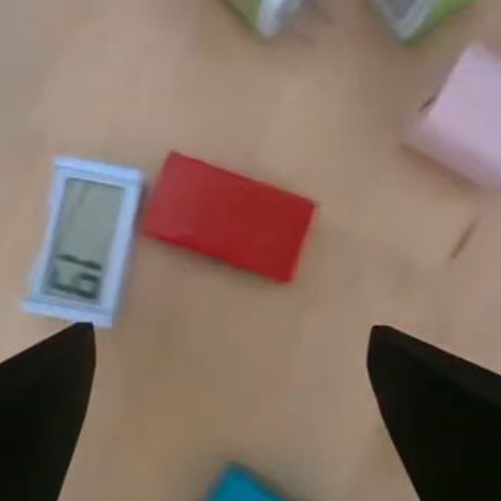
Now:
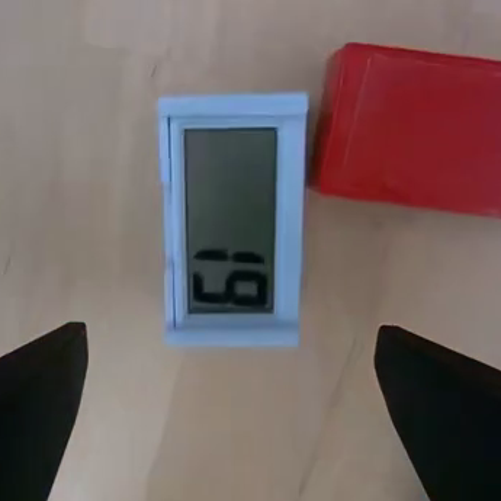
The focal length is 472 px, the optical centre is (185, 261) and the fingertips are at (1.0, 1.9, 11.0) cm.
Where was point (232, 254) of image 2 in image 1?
[81, 260]
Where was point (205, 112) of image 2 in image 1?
[82, 169]
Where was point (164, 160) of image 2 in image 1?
[52, 191]
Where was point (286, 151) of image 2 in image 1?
[126, 202]
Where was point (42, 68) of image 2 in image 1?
out of view
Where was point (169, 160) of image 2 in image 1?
[54, 192]
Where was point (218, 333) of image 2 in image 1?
[60, 309]
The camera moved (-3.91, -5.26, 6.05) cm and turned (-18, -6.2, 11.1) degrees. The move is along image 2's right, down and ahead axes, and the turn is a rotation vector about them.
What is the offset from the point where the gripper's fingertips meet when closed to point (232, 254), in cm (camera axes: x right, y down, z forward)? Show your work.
In image 1: (81, 260)
Lens distortion: small
With the camera's turn undone = (81, 260) rotated by (18, 6.2, -11.1) degrees = (117, 125)
Shift in y = 125 - 254 = -129 px
Pixels from centre = 125 - 261 = -136 px
Depth = (focal length * move down - pixels from centre * move ahead) / shift = (472 * (-5.26) - (-136) * 6.05) / (-129) = (-2482.72 - (-822.8)) / (-129) = -1659.92 / (-129) = 12.9 cm
Right of the camera = (x - centre x) * depth / focal length = (232 - 185) * 12.9 / 472 = 1.3 cm
Down from the camera = (y - centre y) * depth / focal length = (254 - 261) * 12.9 / 472 = -0.2 cm
From the fingertips = (right, down, depth) - fingertips = (1.3, -0.2, 12.9) - (1.0, 1.9, 11.0) = (0.3, -2.1, 1.9) cm
Between the fingers? no
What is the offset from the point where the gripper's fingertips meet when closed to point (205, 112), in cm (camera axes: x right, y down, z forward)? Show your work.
In image 1: (82, 169)
Lens distortion: small
With the camera's turn undone = (82, 169) rotated by (18, 6.2, -11.1) degrees = (94, 24)
Shift in x = 94 - 205 = -111 px
Pixels from centre = 94 - 185 = -91 px
Depth = (focal length * move right - pixels from centre * move ahead) / shift = (472 * (-3.91) - (-91) * 6.05) / (-111) = (-1845.52 - (-550.55)) / (-111) = -1294.97 / (-111) = 11.7 cm
Right of the camera = (x - centre x) * depth / focal length = (205 - 185) * 11.7 / 472 = 0.5 cm
Down from the camera = (y - centre y) * depth / focal length = (112 - 261) * 11.7 / 472 = -3.7 cm
From the fingertips = (right, down, depth) - fingertips = (0.5, -3.7, 11.7) - (1.0, 1.9, 11.0) = (-0.5, -5.6, 0.7) cm
Between the fingers? no
